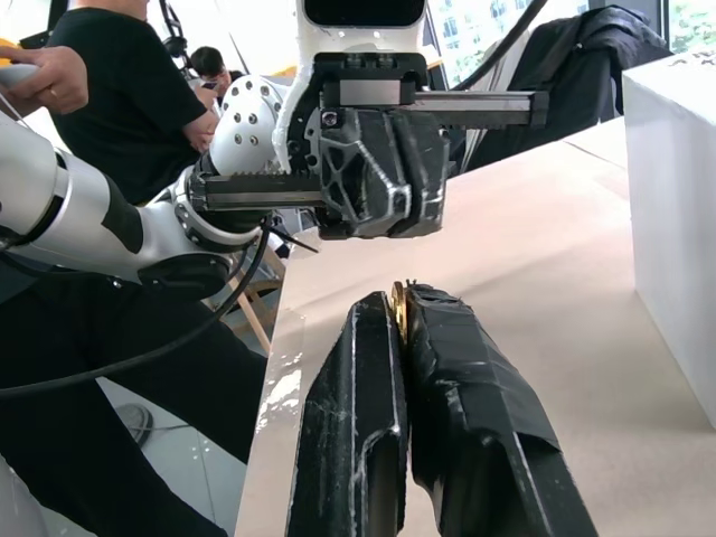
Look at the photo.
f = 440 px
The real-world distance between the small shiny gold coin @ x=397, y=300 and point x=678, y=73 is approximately nineteen centimetres.
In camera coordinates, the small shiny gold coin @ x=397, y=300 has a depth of nine centimetres.
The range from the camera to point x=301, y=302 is forty-three centimetres.
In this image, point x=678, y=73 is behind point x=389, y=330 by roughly eleven centimetres.
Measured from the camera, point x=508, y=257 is thirty-six centimetres away.
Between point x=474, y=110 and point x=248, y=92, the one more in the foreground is point x=474, y=110.
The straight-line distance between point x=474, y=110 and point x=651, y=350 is nineteen centimetres.
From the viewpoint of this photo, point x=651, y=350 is twenty-four centimetres away.
